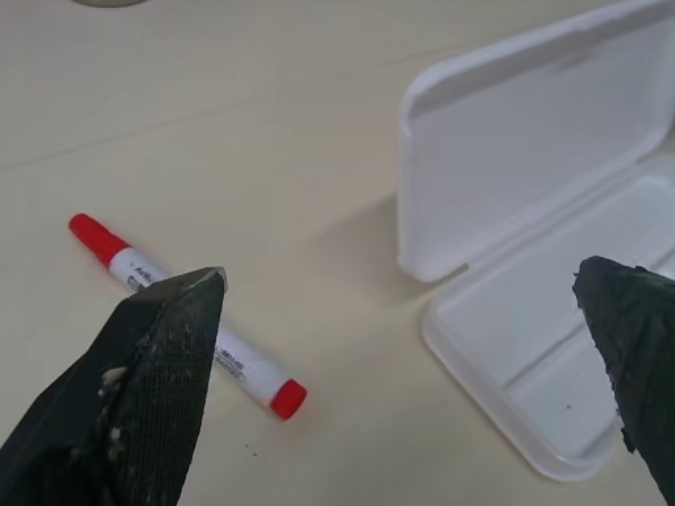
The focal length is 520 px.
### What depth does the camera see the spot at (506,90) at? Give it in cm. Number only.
19.4

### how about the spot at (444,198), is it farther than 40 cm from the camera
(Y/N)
N.

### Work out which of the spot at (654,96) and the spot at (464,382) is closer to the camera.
spot at (464,382)

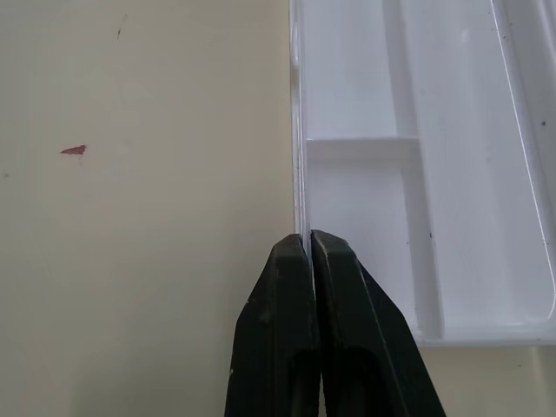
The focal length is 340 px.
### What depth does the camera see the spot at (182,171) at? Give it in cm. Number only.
11.2

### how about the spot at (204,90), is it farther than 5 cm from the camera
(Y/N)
Y.

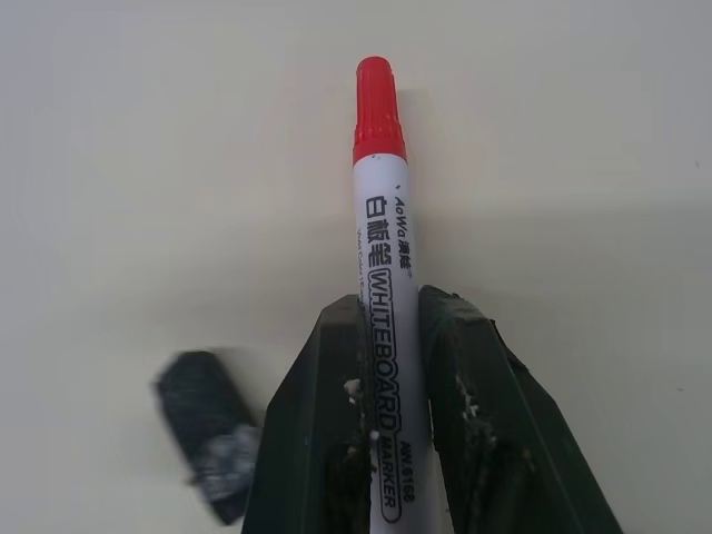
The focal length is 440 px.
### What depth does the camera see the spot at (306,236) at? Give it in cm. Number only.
12.5

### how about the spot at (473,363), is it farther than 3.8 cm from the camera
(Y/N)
Y.

